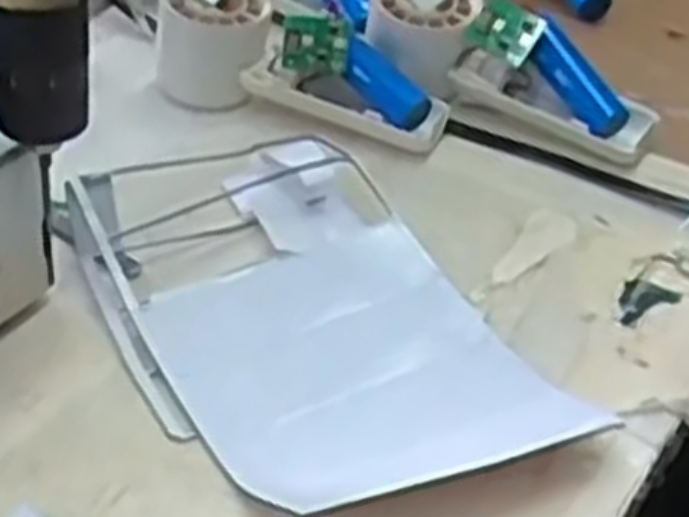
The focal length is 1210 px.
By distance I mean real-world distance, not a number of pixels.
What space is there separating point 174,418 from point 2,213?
101mm

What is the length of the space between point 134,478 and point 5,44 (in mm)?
157

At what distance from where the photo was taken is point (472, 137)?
616mm

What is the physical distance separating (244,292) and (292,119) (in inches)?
5.65

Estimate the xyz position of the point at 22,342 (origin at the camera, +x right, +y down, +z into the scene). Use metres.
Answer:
(-0.129, 0.034, 0.478)

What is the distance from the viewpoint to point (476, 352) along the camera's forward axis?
1.590 ft

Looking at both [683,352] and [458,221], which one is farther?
[458,221]

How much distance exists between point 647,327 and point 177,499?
0.688 ft

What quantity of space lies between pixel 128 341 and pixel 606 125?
0.262 m

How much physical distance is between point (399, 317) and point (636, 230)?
0.130m

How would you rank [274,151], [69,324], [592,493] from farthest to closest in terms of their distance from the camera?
[274,151], [69,324], [592,493]

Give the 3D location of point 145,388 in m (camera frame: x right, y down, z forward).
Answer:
(-0.076, 0.049, 0.457)

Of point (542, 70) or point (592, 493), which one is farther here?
point (542, 70)

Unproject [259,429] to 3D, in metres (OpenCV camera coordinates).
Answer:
(-0.031, 0.063, 0.443)

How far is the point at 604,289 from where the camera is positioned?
1.709ft

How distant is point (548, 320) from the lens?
50.5 cm

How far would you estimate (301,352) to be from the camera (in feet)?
1.571

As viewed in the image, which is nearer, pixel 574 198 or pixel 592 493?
pixel 592 493

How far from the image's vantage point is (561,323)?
50.5cm

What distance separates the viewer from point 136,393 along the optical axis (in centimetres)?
45.5

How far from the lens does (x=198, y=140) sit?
615mm

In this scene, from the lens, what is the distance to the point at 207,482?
42.6 centimetres

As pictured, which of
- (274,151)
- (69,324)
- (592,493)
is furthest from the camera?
(274,151)
